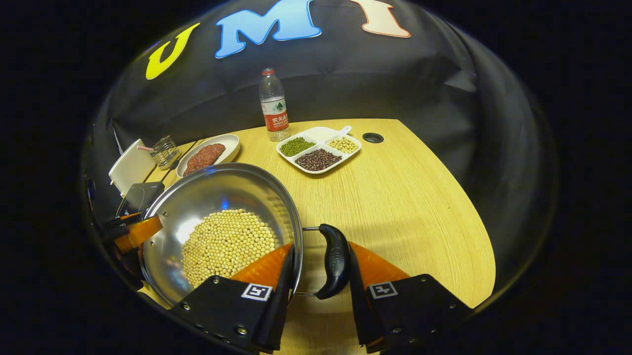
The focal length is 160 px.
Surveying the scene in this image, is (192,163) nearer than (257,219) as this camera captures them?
No

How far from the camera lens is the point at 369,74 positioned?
360 mm

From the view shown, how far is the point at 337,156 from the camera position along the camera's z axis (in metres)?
0.31

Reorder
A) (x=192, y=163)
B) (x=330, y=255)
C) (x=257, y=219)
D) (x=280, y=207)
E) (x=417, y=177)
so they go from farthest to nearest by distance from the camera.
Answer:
(x=192, y=163) > (x=417, y=177) > (x=257, y=219) > (x=280, y=207) > (x=330, y=255)

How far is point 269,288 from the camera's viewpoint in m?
0.07

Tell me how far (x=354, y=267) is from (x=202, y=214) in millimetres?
258

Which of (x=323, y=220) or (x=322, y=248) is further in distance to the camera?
(x=323, y=220)

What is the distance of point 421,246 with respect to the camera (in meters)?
0.16

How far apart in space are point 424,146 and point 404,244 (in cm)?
31.0

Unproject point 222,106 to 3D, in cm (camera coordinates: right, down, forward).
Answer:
(-33.7, -30.3, 43.1)

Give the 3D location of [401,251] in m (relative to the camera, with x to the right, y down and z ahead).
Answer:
(0.109, 0.103, 0.166)

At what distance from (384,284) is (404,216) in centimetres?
16.8

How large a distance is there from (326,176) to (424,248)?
214mm

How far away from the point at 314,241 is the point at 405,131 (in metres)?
0.43

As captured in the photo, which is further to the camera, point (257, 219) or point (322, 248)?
point (257, 219)

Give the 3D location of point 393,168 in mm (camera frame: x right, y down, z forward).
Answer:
(152, -28, 285)

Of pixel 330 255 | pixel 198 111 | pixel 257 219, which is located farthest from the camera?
pixel 198 111

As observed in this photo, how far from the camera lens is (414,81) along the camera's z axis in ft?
1.13

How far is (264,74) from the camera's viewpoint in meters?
0.28

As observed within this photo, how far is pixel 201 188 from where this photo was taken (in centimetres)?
22.0

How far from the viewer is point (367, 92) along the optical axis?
0.41 meters

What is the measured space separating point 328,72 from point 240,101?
30.6cm

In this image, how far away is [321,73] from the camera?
0.37m
